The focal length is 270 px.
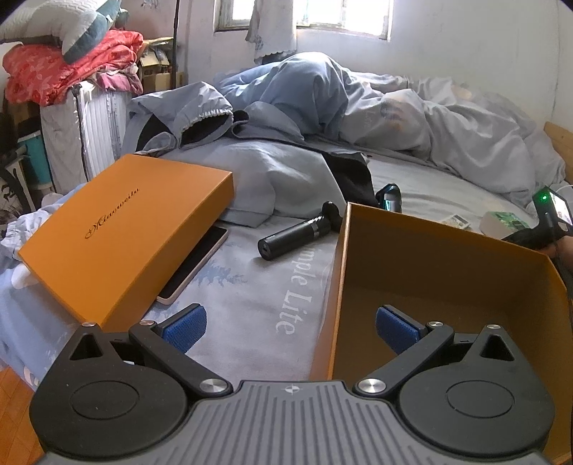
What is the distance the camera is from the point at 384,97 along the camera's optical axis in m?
0.74

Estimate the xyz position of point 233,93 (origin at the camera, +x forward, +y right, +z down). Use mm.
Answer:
(819, -213, -538)

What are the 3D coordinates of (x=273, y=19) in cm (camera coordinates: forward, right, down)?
(84.9, -8.8, -98.2)

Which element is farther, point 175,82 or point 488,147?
point 175,82

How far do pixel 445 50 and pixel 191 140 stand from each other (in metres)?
1.23

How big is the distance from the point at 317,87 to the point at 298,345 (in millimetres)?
651

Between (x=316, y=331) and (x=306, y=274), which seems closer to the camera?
(x=316, y=331)

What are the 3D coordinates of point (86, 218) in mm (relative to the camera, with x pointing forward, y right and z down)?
(277, -276, -37)

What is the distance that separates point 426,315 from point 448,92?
0.96 metres

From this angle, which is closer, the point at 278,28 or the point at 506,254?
the point at 506,254

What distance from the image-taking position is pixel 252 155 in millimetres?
403

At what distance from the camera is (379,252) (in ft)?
0.86

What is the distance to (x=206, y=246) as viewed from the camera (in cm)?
34.0

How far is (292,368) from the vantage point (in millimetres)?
220

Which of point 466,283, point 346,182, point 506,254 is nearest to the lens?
point 506,254

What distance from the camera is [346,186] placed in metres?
0.46

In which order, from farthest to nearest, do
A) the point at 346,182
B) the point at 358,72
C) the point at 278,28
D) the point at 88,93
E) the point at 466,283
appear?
the point at 358,72, the point at 278,28, the point at 88,93, the point at 346,182, the point at 466,283

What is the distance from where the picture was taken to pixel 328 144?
76.2 cm

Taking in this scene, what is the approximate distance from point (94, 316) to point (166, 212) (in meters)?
0.15

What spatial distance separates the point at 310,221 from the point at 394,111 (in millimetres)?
582

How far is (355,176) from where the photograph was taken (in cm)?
49.5

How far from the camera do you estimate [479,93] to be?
0.75m

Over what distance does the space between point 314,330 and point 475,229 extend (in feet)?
1.39
